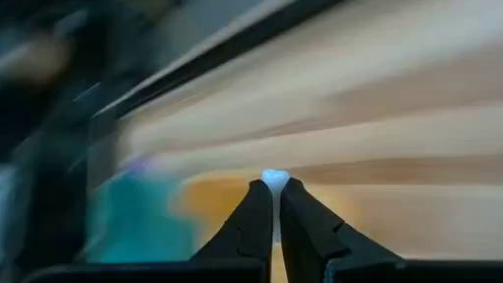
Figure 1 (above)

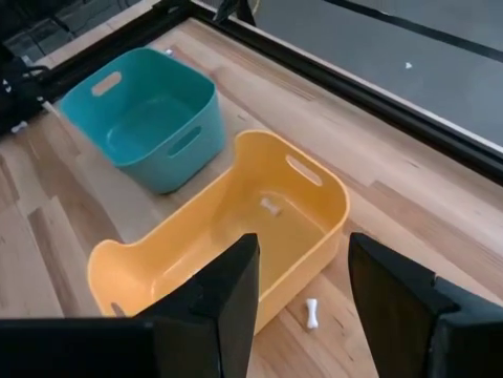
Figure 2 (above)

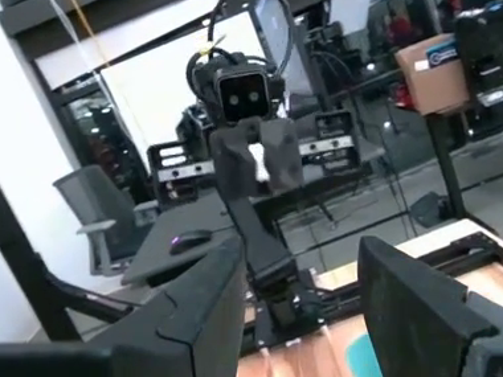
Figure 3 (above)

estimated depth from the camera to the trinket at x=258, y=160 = 33.6 cm.
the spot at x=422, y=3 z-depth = 330.9 cm.
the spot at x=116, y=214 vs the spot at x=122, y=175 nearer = The spot at x=116, y=214.
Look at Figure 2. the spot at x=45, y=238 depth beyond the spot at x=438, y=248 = 14.2 cm.
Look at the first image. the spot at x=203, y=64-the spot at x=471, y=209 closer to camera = The spot at x=471, y=209.
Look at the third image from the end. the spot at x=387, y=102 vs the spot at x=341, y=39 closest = The spot at x=387, y=102.
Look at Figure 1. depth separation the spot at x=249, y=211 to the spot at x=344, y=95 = 17.5 cm.
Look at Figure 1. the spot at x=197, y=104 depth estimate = 44.9 cm.
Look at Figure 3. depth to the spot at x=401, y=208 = 314.2 cm.
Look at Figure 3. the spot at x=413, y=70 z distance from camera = 221.0 cm.
